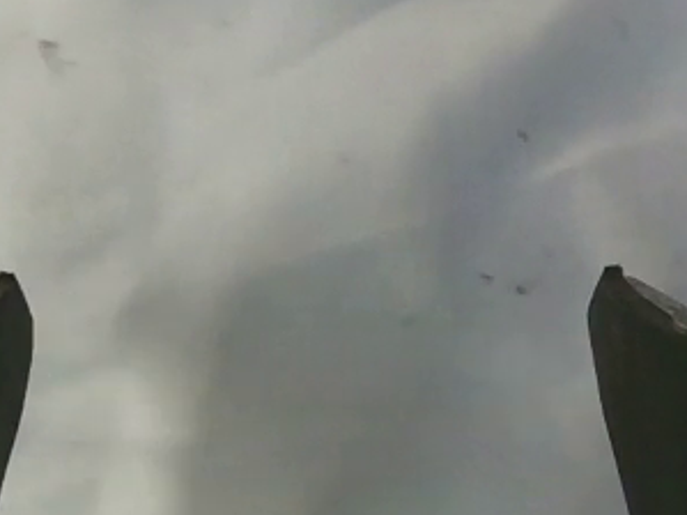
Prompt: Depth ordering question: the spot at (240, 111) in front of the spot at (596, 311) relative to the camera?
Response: nope

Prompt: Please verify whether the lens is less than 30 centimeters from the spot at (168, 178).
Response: yep

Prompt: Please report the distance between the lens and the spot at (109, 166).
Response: 19.5 centimeters

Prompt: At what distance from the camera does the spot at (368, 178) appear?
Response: 19.4 centimeters

